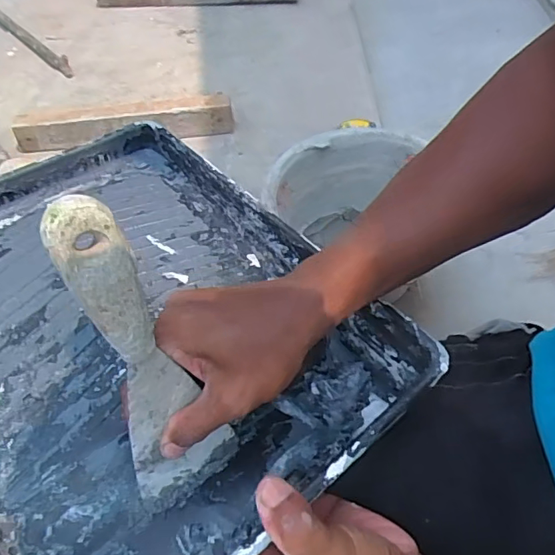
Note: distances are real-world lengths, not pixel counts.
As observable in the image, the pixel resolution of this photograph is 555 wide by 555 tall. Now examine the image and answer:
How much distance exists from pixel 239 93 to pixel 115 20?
0.375 m

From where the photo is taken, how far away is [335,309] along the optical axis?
0.967ft

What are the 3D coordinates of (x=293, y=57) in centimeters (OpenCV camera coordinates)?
(3.3, -46.2, 109.0)

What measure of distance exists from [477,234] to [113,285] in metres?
0.212

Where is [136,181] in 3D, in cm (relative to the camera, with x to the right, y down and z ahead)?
(-13.0, -8.9, 47.8)

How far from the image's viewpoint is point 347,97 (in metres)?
1.031

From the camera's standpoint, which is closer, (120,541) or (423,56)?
(120,541)

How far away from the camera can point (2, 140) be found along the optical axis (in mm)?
967

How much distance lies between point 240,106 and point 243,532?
2.756 feet

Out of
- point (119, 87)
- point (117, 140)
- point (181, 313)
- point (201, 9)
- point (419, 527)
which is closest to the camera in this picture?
point (181, 313)

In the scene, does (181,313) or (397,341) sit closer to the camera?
(181,313)

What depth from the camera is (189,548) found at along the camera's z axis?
0.320 m

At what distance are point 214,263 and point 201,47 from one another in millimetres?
835

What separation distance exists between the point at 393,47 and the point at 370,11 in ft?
0.382

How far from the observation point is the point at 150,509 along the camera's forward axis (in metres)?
0.331

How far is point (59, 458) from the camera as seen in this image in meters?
0.326

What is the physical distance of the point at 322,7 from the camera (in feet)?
3.803

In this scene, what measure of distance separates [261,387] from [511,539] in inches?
7.11

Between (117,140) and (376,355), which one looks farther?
(117,140)

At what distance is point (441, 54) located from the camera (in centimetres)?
107.9

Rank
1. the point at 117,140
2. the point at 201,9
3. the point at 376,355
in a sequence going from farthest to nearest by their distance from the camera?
the point at 201,9
the point at 117,140
the point at 376,355

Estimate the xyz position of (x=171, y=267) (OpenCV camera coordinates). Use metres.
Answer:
(-0.085, -0.008, 0.416)

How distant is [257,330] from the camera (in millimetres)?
287
